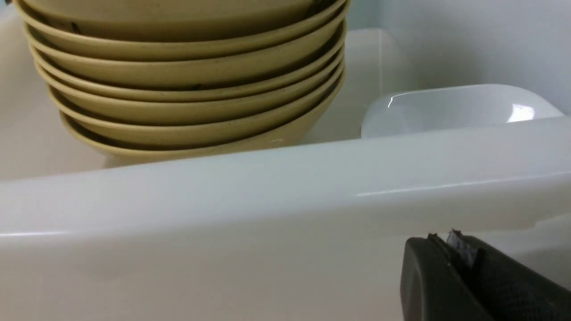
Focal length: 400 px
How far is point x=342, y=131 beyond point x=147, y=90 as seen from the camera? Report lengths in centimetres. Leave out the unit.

17.8

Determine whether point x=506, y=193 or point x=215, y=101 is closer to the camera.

point x=506, y=193

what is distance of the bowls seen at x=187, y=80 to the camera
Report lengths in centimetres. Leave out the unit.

20.8

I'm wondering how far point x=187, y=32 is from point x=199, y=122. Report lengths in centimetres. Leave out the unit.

4.8

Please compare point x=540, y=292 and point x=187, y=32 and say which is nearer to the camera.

point x=540, y=292

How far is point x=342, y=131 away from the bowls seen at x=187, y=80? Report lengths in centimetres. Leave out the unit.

21.1

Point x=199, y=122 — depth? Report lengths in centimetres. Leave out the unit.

22.3

